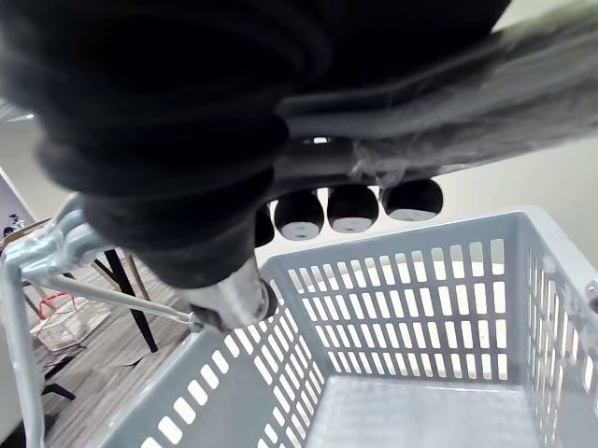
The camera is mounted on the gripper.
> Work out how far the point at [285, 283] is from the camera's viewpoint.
~322 mm
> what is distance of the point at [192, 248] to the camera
~70 mm
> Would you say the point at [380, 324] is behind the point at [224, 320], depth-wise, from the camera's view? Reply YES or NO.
YES
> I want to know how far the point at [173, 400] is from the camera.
~193 mm
